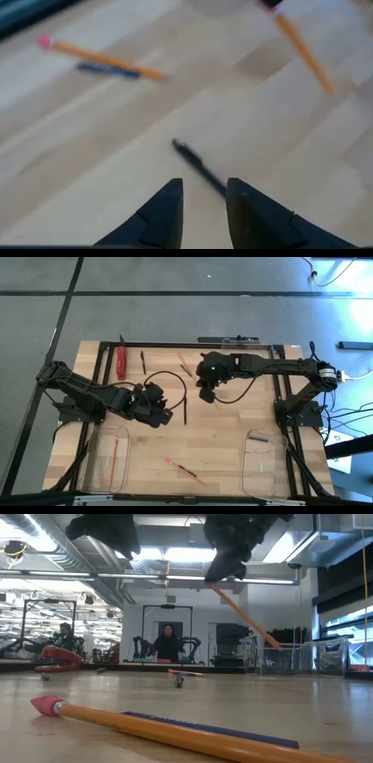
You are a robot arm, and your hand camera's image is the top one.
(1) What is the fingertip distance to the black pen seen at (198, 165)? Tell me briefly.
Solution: Measured from the fingertips, the black pen seen at (198, 165) is 0.221 metres away.
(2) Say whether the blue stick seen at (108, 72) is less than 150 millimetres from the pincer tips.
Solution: Nope
